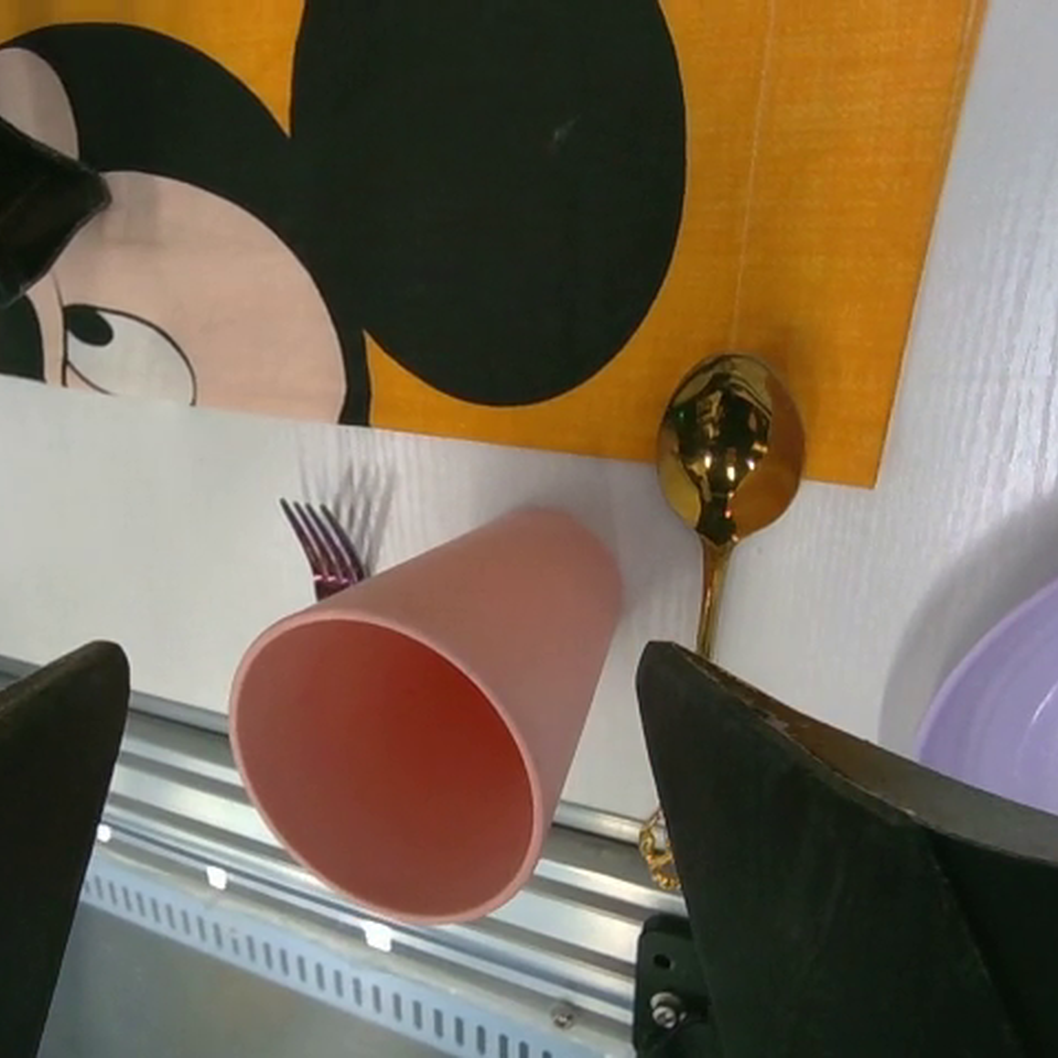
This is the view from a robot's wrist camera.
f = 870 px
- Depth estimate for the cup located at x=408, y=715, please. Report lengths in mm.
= 264
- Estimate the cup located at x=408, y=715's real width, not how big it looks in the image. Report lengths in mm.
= 103
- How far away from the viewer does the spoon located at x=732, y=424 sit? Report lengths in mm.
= 236
